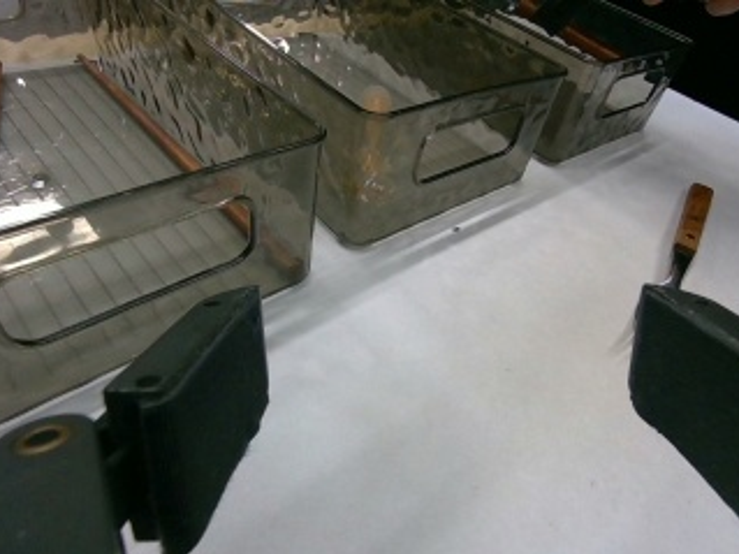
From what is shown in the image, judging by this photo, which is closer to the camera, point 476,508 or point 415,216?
point 476,508

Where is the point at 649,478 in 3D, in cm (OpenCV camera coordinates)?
(11.1, 8.0, 18.9)

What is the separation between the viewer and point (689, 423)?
0.080 meters

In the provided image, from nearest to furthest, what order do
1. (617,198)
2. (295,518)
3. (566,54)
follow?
1. (295,518)
2. (566,54)
3. (617,198)

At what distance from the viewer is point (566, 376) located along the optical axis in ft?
0.725

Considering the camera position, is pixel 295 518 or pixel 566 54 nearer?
pixel 295 518

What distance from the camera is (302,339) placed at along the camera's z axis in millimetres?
218

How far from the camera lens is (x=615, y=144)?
1.310 feet

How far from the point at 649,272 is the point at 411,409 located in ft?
0.590

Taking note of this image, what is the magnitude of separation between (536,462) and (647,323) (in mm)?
119

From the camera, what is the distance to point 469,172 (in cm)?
28.3

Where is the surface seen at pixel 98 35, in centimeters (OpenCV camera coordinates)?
(-17.8, -15.9, 34.6)

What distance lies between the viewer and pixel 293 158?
18.7cm

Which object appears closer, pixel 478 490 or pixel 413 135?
pixel 478 490

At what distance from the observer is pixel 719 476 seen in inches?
2.94

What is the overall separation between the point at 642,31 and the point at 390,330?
1.185 feet

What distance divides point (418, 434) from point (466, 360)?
0.146 ft

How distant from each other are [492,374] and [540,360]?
0.027m

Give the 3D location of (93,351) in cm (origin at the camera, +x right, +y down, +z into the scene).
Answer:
(-9.5, 2.6, 18.1)

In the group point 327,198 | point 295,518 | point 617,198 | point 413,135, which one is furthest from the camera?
point 617,198

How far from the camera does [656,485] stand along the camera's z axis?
0.187 meters

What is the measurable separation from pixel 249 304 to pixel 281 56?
0.614 ft

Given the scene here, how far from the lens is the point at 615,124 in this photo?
0.375 m
